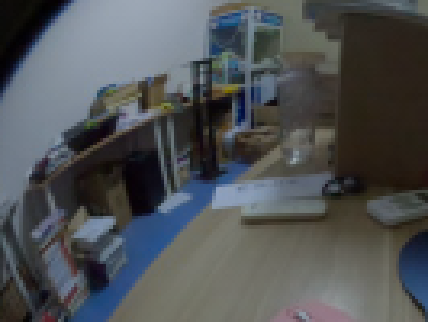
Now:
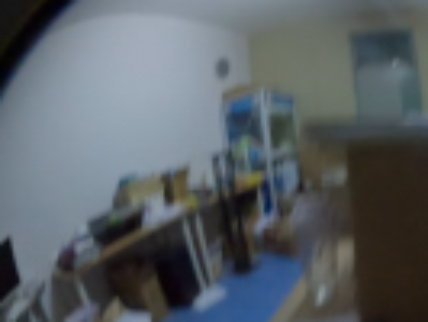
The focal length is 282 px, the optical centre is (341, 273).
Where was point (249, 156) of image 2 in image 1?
[229, 68]
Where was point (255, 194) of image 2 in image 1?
[230, 105]
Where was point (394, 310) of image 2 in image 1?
[371, 166]
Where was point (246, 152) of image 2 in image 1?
[226, 64]
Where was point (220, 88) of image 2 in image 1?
[210, 6]
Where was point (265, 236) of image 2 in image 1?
[235, 141]
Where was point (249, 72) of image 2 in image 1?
out of view
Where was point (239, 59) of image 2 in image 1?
out of view
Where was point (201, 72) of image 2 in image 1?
out of view
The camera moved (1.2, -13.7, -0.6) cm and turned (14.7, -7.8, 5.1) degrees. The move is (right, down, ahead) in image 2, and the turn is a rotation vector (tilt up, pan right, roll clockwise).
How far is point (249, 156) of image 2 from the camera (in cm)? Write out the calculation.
In image 1: (229, 68)
Lens distortion: too large to triangulate
Estimated depth: about 301.9 cm
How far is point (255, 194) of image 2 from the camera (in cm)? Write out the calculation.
In image 1: (230, 105)
Lens distortion: too large to triangulate
Estimated depth: about 308.9 cm
